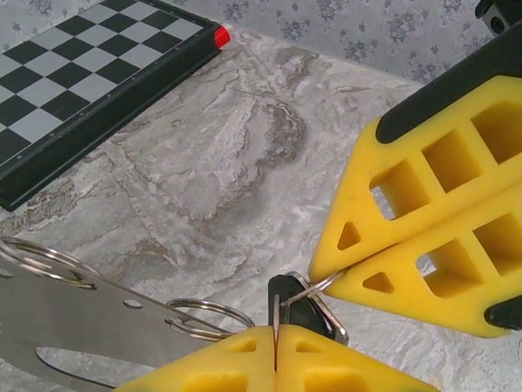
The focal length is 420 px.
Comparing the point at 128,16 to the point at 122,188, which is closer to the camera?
the point at 122,188

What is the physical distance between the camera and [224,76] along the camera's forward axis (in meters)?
0.576

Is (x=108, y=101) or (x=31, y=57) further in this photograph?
(x=31, y=57)

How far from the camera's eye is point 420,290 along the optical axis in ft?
0.288

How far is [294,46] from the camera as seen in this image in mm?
629

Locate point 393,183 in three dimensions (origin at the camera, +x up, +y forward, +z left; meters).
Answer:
(0.003, 0.098, -0.031)

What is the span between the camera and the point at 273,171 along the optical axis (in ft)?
1.546

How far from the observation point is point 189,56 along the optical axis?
56.0 cm

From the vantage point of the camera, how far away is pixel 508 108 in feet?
0.261

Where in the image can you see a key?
(289, 293)

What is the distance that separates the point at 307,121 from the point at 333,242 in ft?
1.463

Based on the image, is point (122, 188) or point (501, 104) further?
point (122, 188)

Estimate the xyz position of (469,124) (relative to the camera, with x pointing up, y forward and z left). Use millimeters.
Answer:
(14, 82, -41)

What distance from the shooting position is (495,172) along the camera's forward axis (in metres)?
0.079

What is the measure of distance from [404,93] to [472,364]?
36.0cm

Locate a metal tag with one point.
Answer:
(61, 305)

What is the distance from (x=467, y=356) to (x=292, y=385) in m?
0.347

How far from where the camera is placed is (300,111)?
53.7 centimetres
